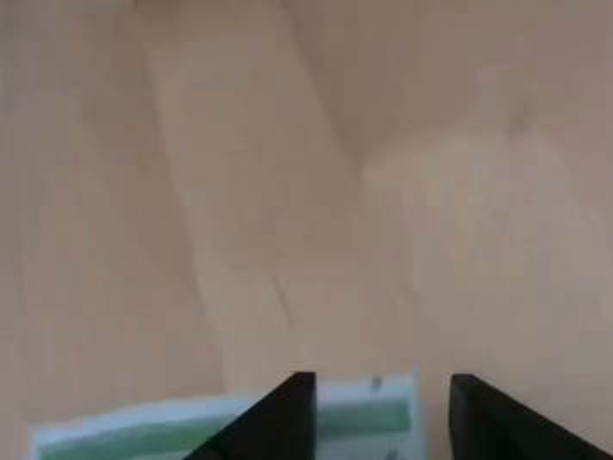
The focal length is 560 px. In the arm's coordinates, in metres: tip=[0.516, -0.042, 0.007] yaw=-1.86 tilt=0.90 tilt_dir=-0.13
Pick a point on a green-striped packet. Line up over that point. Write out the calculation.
Green-striped packet: at (372, 400)
Where the gripper would land: (391, 411)
Error right in the image ≈ -0.004 m
Error up in the image ≈ 0.003 m
Image right, in the arm's axes = (cos(yaw), sin(yaw)) = (cos(-1.86), sin(-1.86)) = (-0.285, -0.958)
Image up, in the arm's axes = (-sin(yaw), cos(yaw)) = (0.958, -0.285)
Move = error right × image right + error up × image up = -0.004 × (-0.285, -0.958) + 0.003 × (0.958, -0.285) = (0.004, 0.003) m
Goal = tip + move = (0.516, -0.042) + (0.004, 0.003) = (0.520, -0.039) m
Distance to move = √(0.004² + 0.003²) = 0.005 m
Lined up before moving (within 0.02 m)? 0.005 < 0.02, so yes
